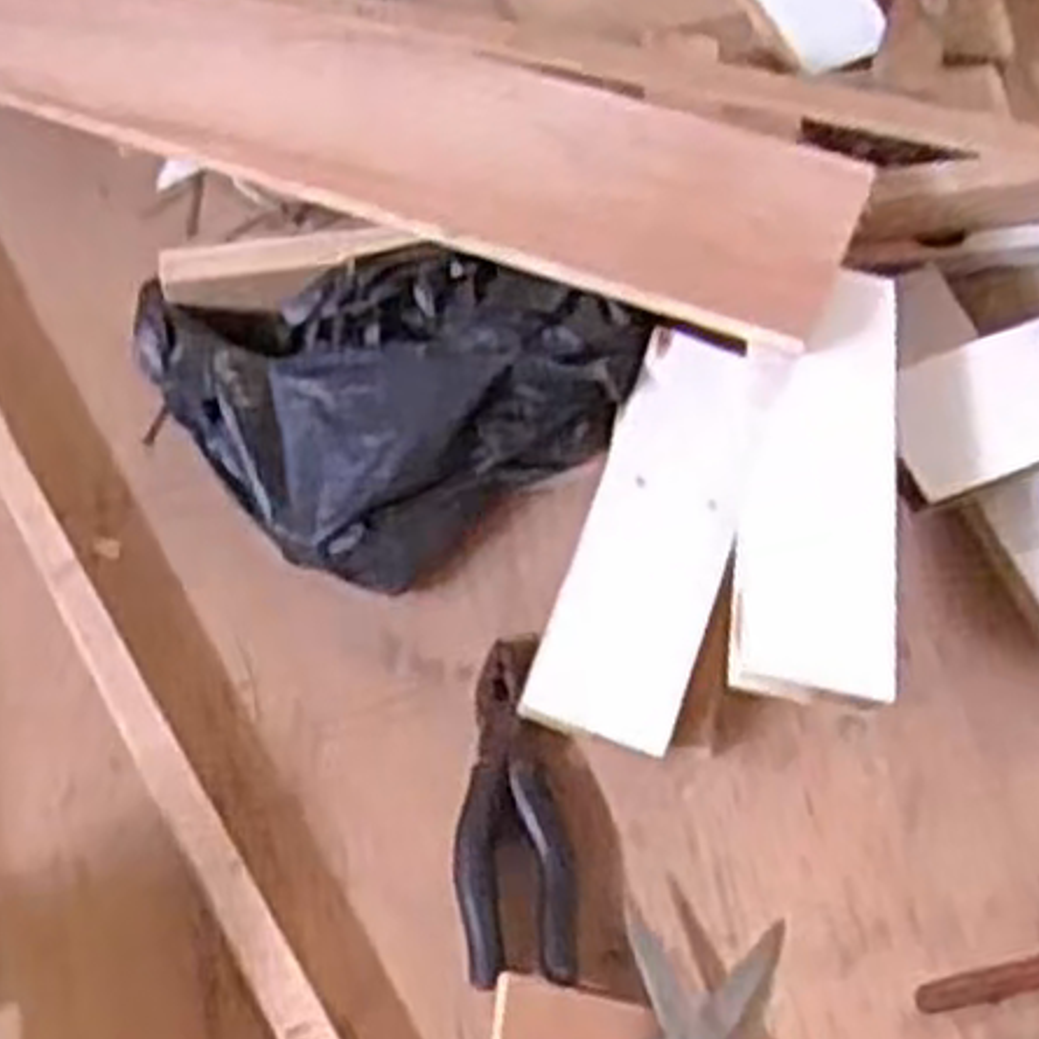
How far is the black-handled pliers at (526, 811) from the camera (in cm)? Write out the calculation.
Edge pixels: (508, 639), (549, 982)
Real span across the view ≈ 14.8 cm
Span in the image = √((549 - 508)² + (982 - 639)²) = 345 px
Focal length ≈ 1600 px
Depth = focal length · real span / span in the image = 1600 · 14.8 / 345 = 68.6 cm
